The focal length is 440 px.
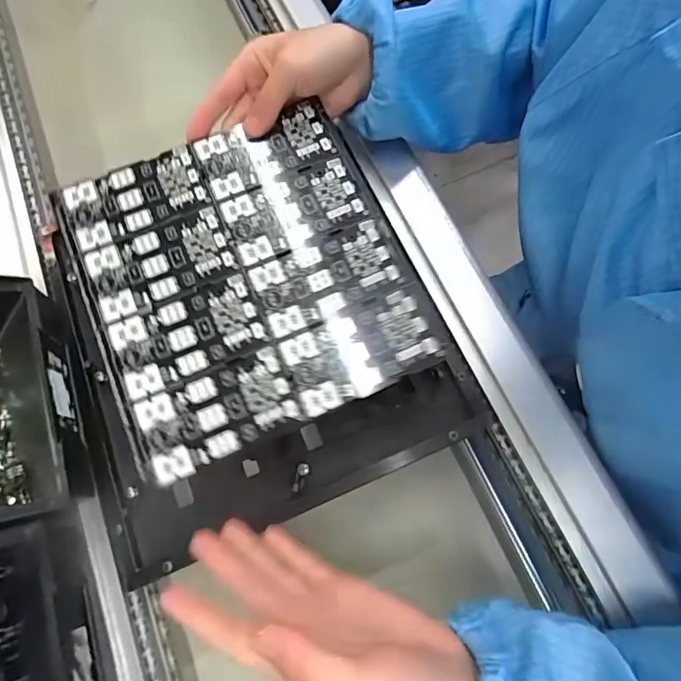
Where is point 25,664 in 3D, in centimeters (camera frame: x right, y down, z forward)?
(-18.5, 19.1, 26.0)

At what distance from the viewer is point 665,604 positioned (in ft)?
0.893

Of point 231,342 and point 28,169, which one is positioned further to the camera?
point 28,169

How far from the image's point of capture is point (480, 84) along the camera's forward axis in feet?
1.217

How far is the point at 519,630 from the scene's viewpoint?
0.210 metres

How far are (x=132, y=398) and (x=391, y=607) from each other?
0.196 m

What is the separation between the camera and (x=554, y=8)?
32.5cm

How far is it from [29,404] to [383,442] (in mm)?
250

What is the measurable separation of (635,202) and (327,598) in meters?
0.268

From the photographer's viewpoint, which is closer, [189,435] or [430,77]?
[189,435]

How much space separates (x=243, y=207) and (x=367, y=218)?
8.9cm

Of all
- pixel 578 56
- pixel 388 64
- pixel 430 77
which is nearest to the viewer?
pixel 578 56

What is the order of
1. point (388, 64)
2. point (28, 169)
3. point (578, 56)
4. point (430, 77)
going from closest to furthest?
point (578, 56) < point (388, 64) < point (430, 77) < point (28, 169)

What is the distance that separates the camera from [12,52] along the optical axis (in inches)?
20.20

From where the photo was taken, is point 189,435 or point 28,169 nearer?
point 189,435

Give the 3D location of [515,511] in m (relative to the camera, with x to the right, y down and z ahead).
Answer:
(0.136, 0.133, 0.343)

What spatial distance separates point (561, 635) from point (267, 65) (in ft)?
1.285

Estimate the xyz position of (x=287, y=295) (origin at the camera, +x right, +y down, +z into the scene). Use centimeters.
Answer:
(-3.6, -3.0, 30.0)

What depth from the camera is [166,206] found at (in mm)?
318

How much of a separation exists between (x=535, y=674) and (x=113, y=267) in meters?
0.331

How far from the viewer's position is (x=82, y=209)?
31.7cm

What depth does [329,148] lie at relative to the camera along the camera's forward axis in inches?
12.98

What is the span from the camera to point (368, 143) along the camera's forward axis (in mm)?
361
